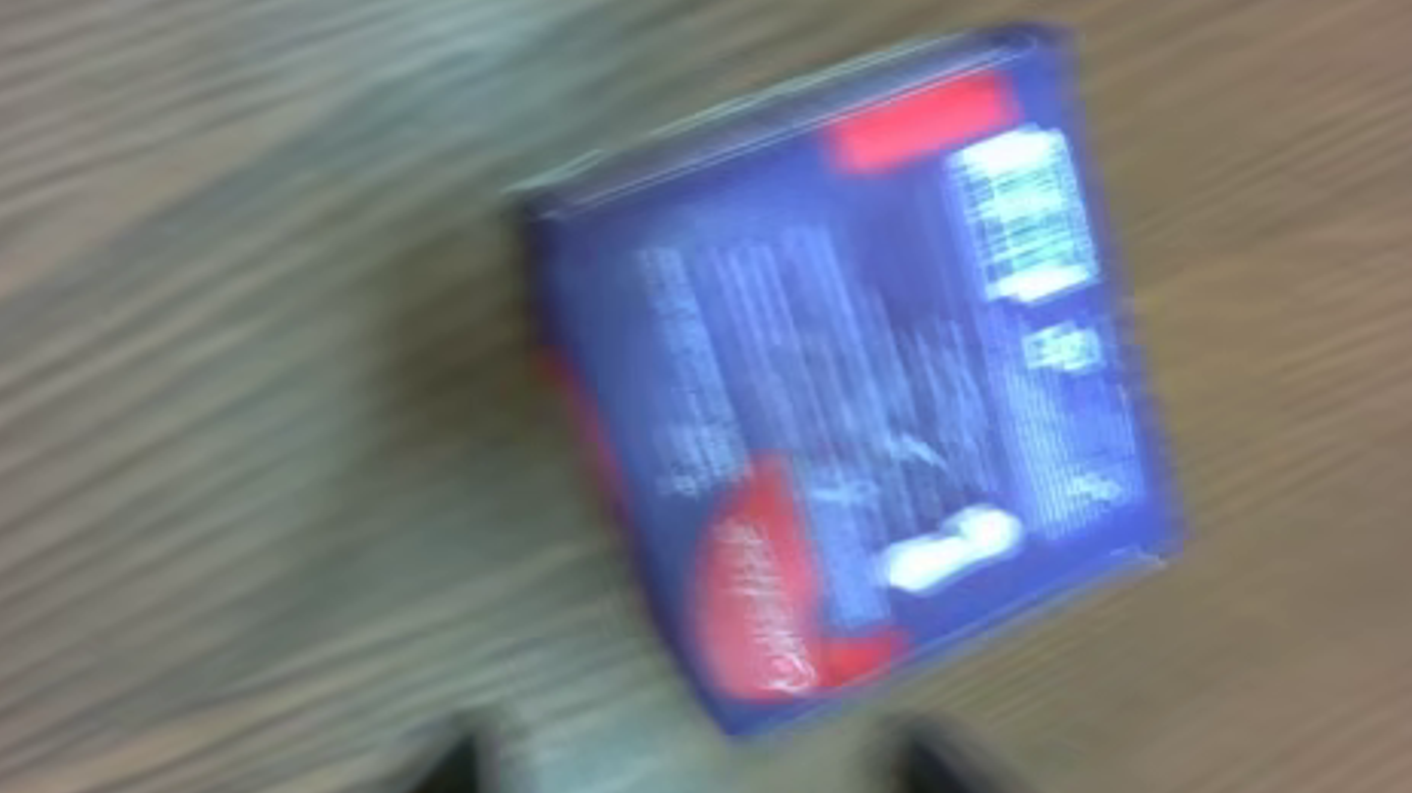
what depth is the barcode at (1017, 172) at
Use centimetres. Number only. 19.2
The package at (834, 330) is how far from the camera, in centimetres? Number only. 18.6
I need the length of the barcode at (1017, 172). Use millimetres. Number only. 33
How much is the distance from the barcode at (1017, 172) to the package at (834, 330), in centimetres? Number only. 4.8
